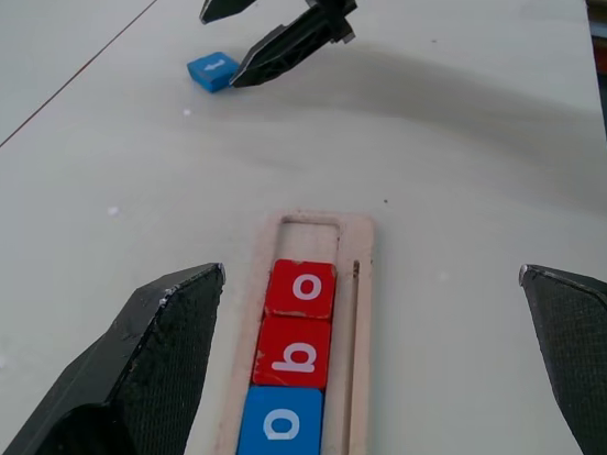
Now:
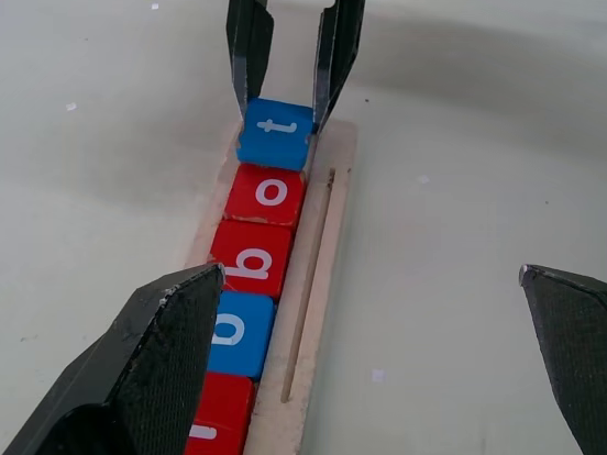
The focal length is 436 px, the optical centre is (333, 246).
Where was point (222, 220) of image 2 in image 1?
[263, 316]
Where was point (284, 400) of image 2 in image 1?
out of view
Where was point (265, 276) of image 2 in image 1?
[311, 369]
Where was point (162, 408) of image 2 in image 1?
on the gripper
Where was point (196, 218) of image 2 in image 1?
[239, 315]
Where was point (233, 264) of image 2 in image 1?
[281, 358]
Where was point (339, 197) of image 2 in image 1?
[368, 288]
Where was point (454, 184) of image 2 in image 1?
[470, 268]
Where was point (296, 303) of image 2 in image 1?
[341, 393]
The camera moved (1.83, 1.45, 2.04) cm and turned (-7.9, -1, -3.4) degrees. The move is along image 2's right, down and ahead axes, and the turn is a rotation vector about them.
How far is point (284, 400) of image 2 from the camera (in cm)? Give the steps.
In image 1: out of view, so can't triangulate
Depth by eye: about 15.4 cm
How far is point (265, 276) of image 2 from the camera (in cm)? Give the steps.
In image 1: (311, 369)
Lens distortion: small
Without the rotation = (311, 369) rotated by (7.9, 1, 3.4) degrees = (314, 305)
Parallax in x = 314 - 265 = 49 px
Pixels from centre = 314 - 333 = -19 px
Depth = (focal length * move right - pixels from centre * move ahead) / parallax = (436 * 1.83 - (-19) * 2.04) / 49 = (797.88 - (-38.76)) / 49 = 836.64 / 49 = 17.1 cm
